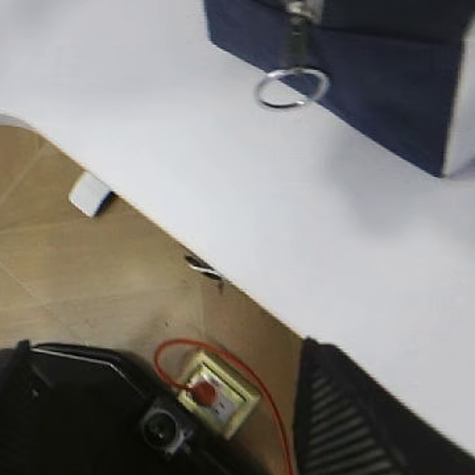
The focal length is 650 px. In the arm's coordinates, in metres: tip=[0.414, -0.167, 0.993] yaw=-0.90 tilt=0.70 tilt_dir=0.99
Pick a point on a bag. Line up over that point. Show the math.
Bag: pixel (363, 34)
Spot straight below the gripper: (261, 397)
Offset right in the image ≈ 0.051 m
Offset up in the image ≈ 0.125 m
Image right, in the arm's axes = (cos(yaw), sin(yaw)) = (cos(-0.90), sin(-0.90)) = (0.622, -0.783)
Image up, in the arm's axes = (-sin(yaw), cos(yaw)) = (0.783, 0.622)
Move = offset right × image right + offset up × image up = 0.051 × (0.622, -0.783) + 0.125 × (0.783, 0.622) = (0.130, 0.038) m
New position = tip + move = (0.414, -0.167) + (0.130, 0.038) = (0.544, -0.129) m
Distance to move = √(0.130² + 0.038²) = 0.135 m
Lined up to begin with (within 0.02 m)? 0.135 ≥ 0.02, so no
